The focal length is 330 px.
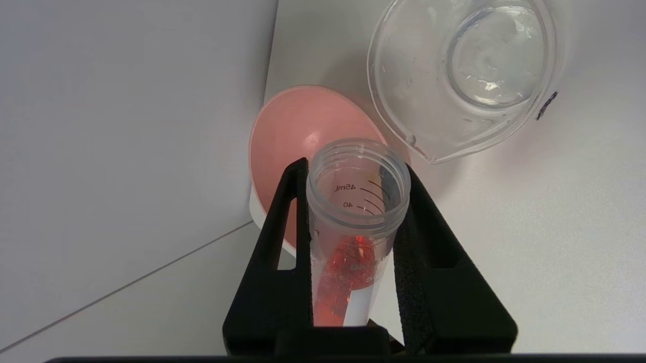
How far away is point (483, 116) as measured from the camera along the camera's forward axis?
0.237m

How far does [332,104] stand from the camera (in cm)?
27.1

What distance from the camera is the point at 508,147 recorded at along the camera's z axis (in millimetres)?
239

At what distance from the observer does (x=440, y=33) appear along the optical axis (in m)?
0.232

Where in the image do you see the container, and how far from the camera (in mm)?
[399, 106], 183 mm

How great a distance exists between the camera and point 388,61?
176 mm

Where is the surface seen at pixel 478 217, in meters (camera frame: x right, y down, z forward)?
(0.128, 0.029, 0.270)

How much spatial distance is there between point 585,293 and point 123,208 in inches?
14.97

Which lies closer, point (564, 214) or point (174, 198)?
point (564, 214)

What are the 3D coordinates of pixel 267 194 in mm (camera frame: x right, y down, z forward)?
(-53, 12, 313)

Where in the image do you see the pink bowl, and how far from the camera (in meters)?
(298, 131), 0.294 meters

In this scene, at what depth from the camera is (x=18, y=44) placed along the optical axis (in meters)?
0.186

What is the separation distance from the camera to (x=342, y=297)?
12.2 centimetres

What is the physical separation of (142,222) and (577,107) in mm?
368

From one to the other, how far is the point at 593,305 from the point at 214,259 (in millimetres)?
404

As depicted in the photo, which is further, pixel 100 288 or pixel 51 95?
pixel 100 288

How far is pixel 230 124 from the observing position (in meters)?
0.350

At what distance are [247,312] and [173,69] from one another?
256 millimetres
